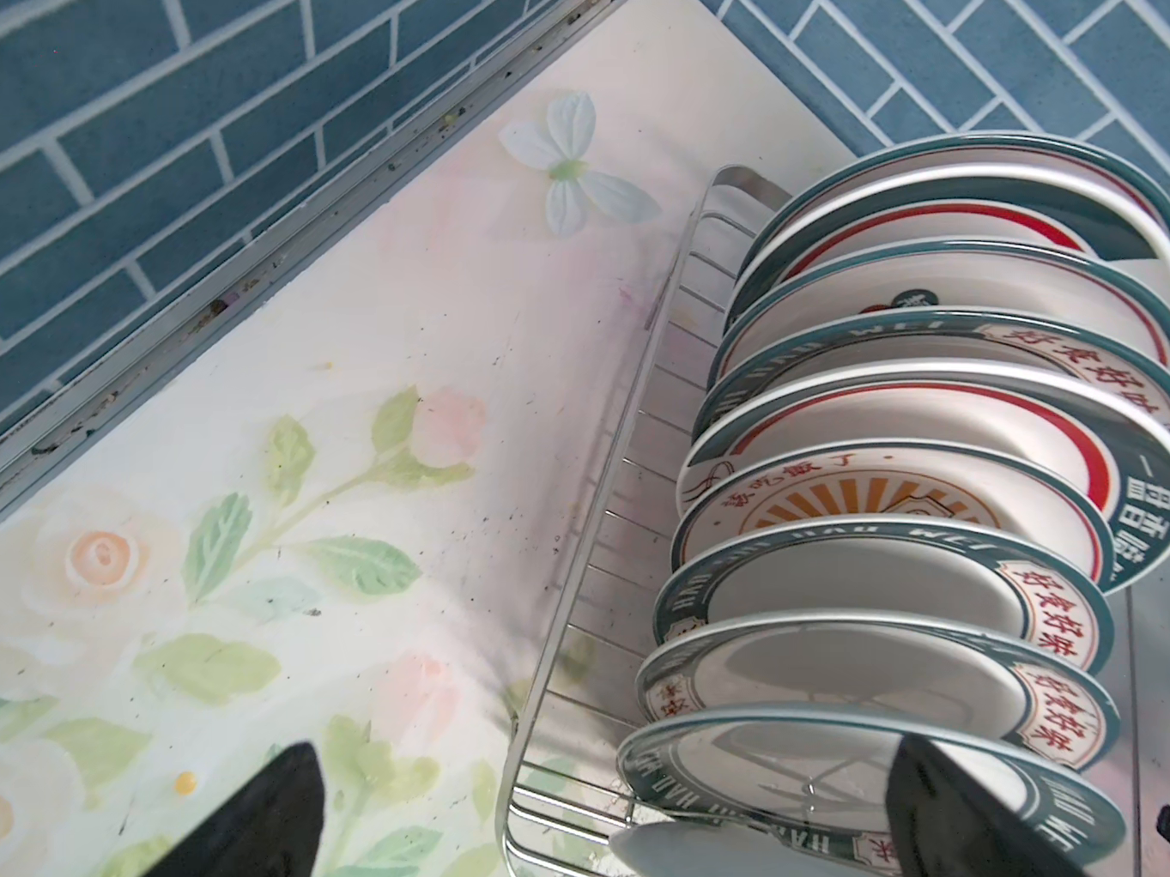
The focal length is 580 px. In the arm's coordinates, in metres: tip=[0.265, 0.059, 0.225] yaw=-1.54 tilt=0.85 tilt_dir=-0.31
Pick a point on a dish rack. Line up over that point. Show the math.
Dish rack: at (569, 802)
Going straight down, the gripper lands at: (439, 680)
Offset right in the image ≈ 0.068 m
Offset up in the image ≈ -0.056 m
Image right, in the arm's axes = (cos(yaw), sin(yaw)) = (cos(-1.54), sin(-1.54)) = (0.031, -1.000)
Image up, in the arm's axes = (-sin(yaw), cos(yaw)) = (1.000, 0.031)
Move = offset right × image right + offset up × image up = 0.068 × (0.031, -1.000) + (-0.056) × (1.000, 0.031) = (-0.054, -0.070) m
Target = tip + move = (0.265, 0.059) + (-0.054, -0.070) = (0.211, -0.011) m
Length of the move = √((-0.054)² + (-0.070)²) = 0.088 m
Already lined up (within 0.02 m)? 0.088 ≥ 0.02, so no
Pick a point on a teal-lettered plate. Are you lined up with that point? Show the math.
Teal-lettered plate: at (1159, 391)
Going straight down, the gripper lands at: (439, 680)
Offset right in the image ≈ 0.224 m
Offset up in the image ≈ 0.095 m
Image right, in the arm's axes = (cos(yaw), sin(yaw)) = (cos(-1.54), sin(-1.54)) = (0.031, -1.000)
Image up, in the arm's axes = (-sin(yaw), cos(yaw)) = (1.000, 0.031)
Move = offset right × image right + offset up × image up = 0.224 × (0.031, -1.000) + 0.095 × (1.000, 0.031) = (0.102, -0.221) m
Target = tip + move = (0.265, 0.059) + (0.102, -0.221) = (0.367, -0.162) m
Length of the move = √(0.102² + (-0.221)²) = 0.243 m
Lined up (within 0.02 m)? 0.243 ≥ 0.02, so no
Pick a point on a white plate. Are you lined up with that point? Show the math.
White plate: at (1027, 413)
Going straight down, the gripper lands at: (439, 680)
Offset right in the image ≈ 0.184 m
Offset up in the image ≈ 0.089 m
Image right, in the arm's axes = (cos(yaw), sin(yaw)) = (cos(-1.54), sin(-1.54)) = (0.031, -1.000)
Image up, in the arm's axes = (-sin(yaw), cos(yaw)) = (1.000, 0.031)
Move = offset right × image right + offset up × image up = 0.184 × (0.031, -1.000) + 0.089 × (1.000, 0.031) = (0.095, -0.181) m
Target = tip + move = (0.265, 0.059) + (0.095, -0.181) = (0.360, -0.122) m
Length of the move = √(0.095² + (-0.181)²) = 0.204 m
Lined up (within 0.02 m)? 0.204 ≥ 0.02, so no
